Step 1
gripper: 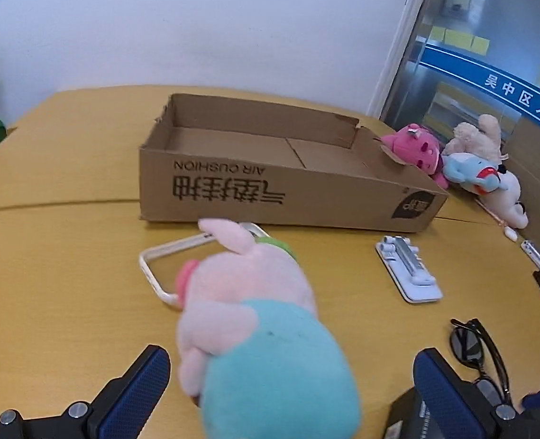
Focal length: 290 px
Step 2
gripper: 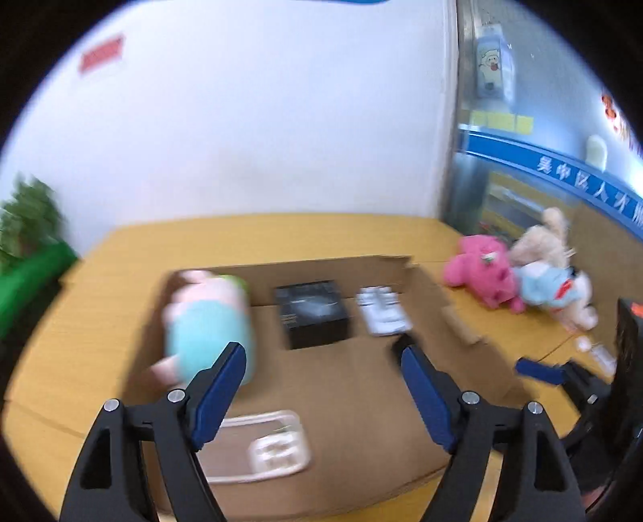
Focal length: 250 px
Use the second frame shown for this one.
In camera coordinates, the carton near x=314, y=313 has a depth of 13.9 inches.
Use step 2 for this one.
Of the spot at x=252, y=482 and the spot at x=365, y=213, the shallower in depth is the spot at x=252, y=482.
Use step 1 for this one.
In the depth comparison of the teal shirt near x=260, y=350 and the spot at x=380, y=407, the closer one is the teal shirt near x=260, y=350.
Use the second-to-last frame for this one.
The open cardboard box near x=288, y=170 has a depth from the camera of 12.8 inches.
